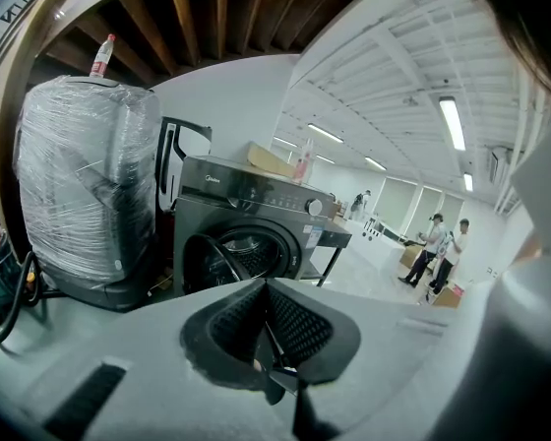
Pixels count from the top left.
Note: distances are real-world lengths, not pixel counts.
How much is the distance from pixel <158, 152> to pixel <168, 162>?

Straight-line distance, pixel <158, 152> to pixel <168, 162>: 12.6 cm.

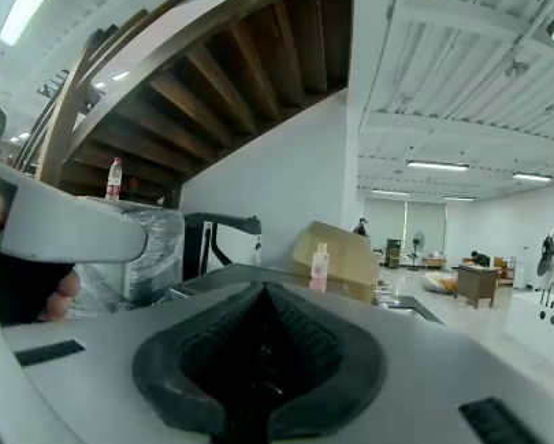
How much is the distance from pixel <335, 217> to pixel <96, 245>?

Straight-line distance, pixel <335, 217> to pixel <96, 245>: 198.5 cm.

